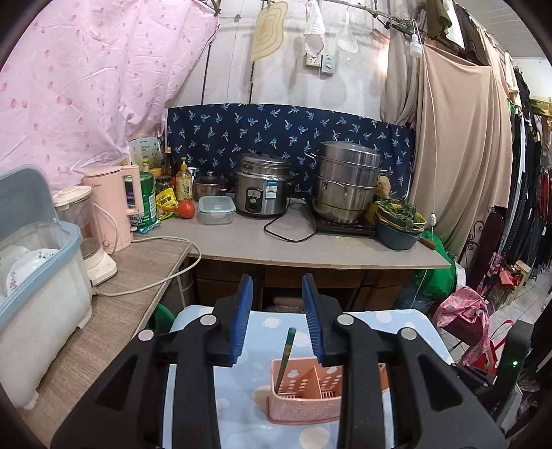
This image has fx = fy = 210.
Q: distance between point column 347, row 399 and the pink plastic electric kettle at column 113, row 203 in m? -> About 0.664 metres.
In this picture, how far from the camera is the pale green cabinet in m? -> Not in view.
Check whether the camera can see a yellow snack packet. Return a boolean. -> True
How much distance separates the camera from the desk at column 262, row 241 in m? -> About 0.752 metres.
